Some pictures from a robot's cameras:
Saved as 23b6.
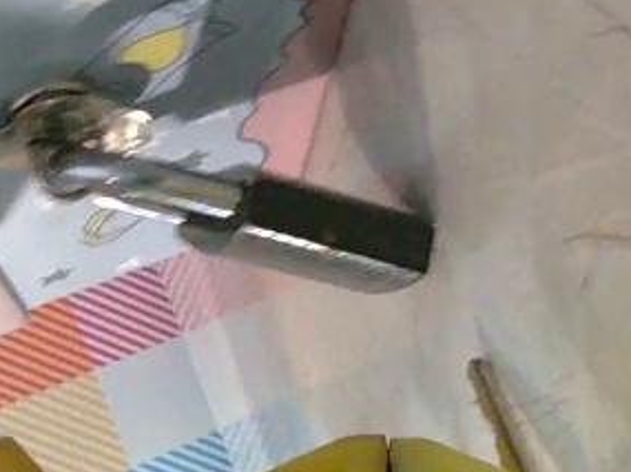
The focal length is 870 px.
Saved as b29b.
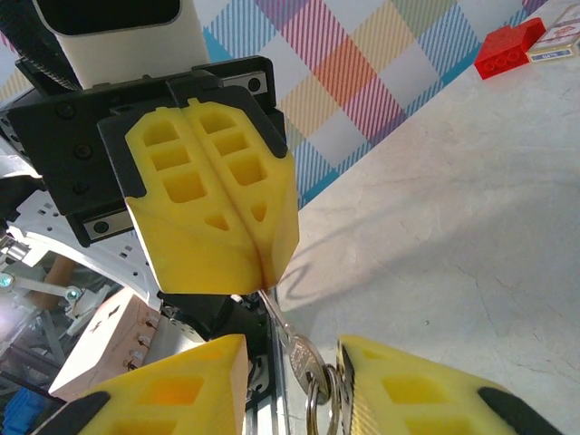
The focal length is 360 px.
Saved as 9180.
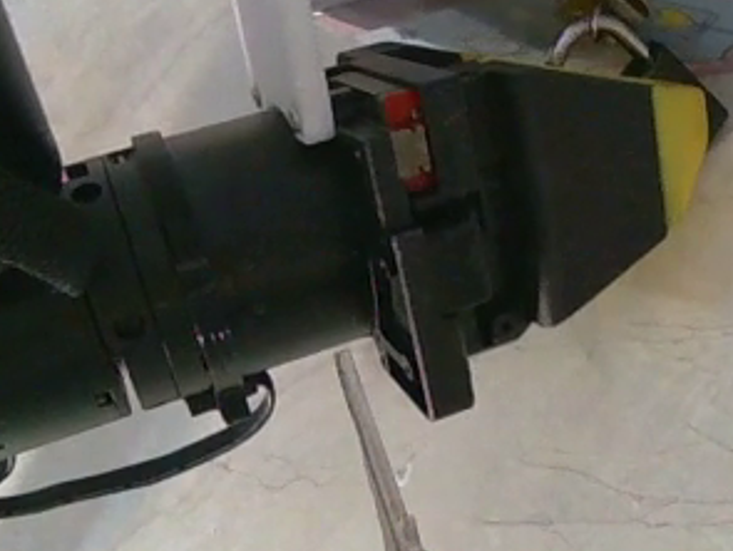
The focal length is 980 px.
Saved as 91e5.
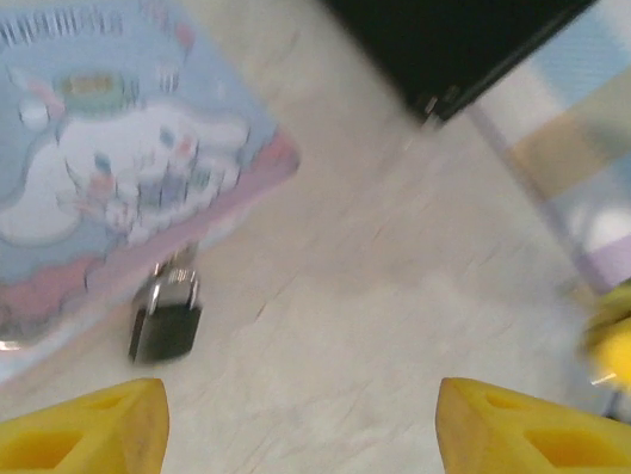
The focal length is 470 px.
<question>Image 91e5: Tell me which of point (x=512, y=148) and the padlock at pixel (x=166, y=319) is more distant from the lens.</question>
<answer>point (x=512, y=148)</answer>
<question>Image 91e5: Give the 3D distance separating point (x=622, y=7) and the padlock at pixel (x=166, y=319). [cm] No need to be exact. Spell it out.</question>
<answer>sixty-one centimetres</answer>
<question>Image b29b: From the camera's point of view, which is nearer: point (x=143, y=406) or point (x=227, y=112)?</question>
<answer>point (x=143, y=406)</answer>
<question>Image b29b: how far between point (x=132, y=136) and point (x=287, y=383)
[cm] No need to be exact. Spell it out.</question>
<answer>thirty-seven centimetres</answer>
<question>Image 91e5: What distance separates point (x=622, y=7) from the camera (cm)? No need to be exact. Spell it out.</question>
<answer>fifty-four centimetres</answer>
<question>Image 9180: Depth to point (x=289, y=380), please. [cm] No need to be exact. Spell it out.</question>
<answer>thirty-five centimetres</answer>
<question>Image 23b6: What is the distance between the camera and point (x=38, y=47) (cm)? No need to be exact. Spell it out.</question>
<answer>ten centimetres</answer>
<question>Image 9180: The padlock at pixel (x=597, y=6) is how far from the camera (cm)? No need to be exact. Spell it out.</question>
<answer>twenty-two centimetres</answer>
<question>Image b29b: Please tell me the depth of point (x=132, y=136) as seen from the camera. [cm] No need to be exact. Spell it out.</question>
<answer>eleven centimetres</answer>
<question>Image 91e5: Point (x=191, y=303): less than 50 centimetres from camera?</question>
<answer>yes</answer>
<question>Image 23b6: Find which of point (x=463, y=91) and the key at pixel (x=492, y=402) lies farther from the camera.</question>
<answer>the key at pixel (x=492, y=402)</answer>
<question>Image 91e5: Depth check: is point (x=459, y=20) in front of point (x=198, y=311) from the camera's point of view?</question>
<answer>no</answer>
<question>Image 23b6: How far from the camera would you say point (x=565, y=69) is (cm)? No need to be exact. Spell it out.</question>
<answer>eight centimetres</answer>
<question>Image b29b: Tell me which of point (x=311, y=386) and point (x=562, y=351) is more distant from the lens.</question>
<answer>point (x=562, y=351)</answer>
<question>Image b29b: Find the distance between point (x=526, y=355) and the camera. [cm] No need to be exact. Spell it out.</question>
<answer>twenty-five centimetres</answer>
